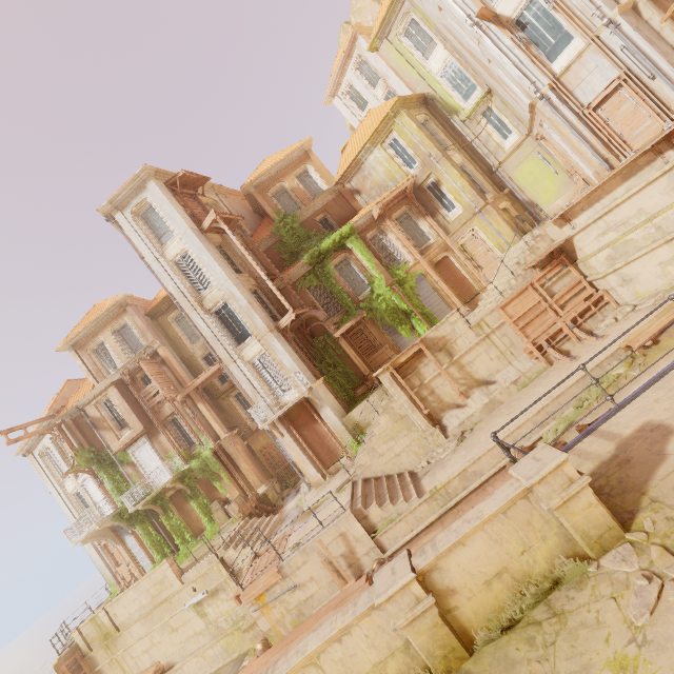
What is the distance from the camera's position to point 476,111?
21.4 meters

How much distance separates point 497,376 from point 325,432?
9.29 metres

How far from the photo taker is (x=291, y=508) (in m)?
19.2

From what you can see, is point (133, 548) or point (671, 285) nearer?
point (671, 285)

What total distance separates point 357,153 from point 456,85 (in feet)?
24.6

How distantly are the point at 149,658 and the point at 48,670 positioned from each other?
103 metres

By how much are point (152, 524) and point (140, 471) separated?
370cm

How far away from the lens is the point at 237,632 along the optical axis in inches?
641

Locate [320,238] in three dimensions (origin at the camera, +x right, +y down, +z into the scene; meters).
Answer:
(-1.12, -6.77, 23.17)

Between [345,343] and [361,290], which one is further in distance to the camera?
[361,290]

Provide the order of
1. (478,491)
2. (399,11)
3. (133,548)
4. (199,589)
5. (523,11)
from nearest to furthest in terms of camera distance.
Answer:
(478,491), (523,11), (199,589), (399,11), (133,548)

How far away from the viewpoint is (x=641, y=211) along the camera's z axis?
13.0 m

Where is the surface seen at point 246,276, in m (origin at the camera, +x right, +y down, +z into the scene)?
(-5.72, -3.85, 21.42)

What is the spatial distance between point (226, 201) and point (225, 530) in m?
22.6

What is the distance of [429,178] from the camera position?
21703 millimetres

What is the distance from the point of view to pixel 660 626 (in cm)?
311

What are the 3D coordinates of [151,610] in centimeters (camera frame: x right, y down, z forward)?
(-964, 1418, 1748)

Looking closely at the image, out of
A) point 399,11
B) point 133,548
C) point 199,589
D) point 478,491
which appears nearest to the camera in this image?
point 478,491

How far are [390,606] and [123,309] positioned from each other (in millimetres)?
25990

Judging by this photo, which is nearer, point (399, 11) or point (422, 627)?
point (422, 627)

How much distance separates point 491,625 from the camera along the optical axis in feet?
13.6

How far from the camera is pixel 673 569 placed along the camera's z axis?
3391 mm

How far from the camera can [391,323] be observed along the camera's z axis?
21.0 m
